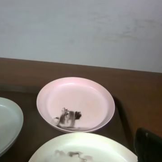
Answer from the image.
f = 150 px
Right now, the back plate at pixel <75, 103> is 28.4 cm from the gripper tips.
